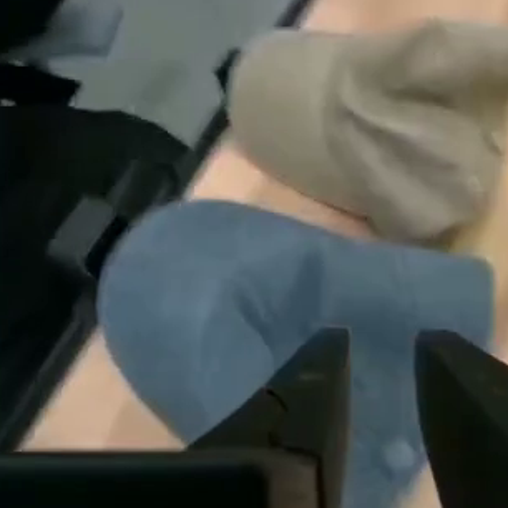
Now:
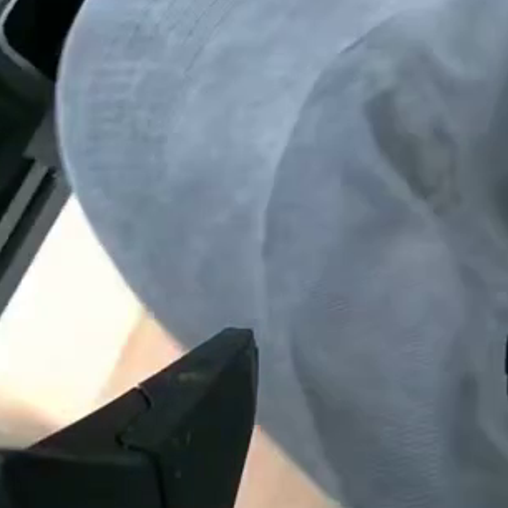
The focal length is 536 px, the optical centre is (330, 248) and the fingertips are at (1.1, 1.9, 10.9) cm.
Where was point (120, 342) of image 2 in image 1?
[117, 412]
